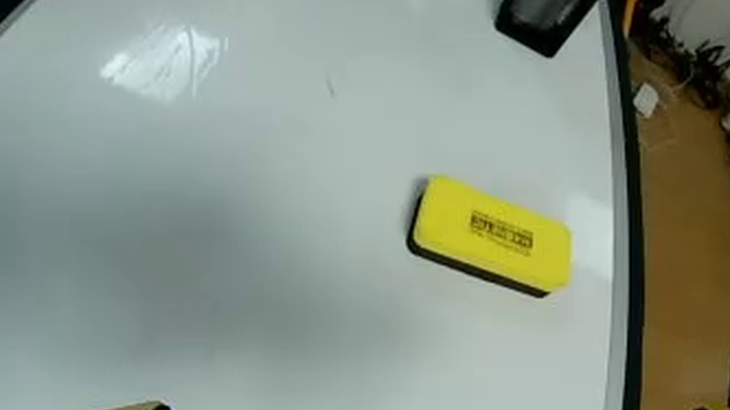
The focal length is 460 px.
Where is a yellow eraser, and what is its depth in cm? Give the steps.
Position in the image: (472, 231)
Edges: (480, 278), (508, 201)
Size in the image = sqrt((508 - 480)^2 + (278 - 201)^2) = 82 px
Real size ≈ 5.5 cm
Distance from the camera = focal length * real size / size in the image = 460 * 5.5 / 82 = 30.9 cm
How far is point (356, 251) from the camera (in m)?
0.284
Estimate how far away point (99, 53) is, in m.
0.273
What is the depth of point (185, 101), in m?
0.284
